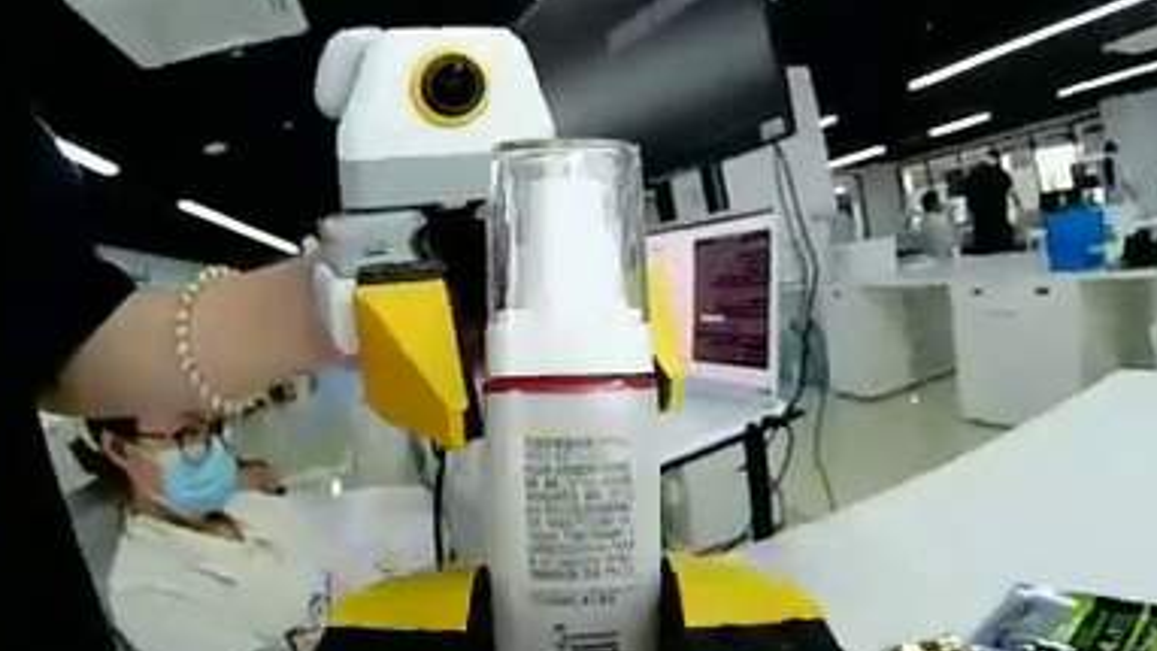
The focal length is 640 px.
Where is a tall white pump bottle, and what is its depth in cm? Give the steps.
Position in the image: (570, 555)
Edge pixels: (489, 475), (658, 475)
Span in the image = 658 - 489 = 169 px
True span ≈ 2.7 cm
Depth = focal length · true span / span in the image = 640 · 2.7 / 169 = 10.2 cm
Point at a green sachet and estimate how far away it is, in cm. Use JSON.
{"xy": [1073, 634], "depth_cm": 31.8}
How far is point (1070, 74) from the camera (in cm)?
407.4
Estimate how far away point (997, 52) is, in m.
4.102
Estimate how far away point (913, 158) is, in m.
4.859
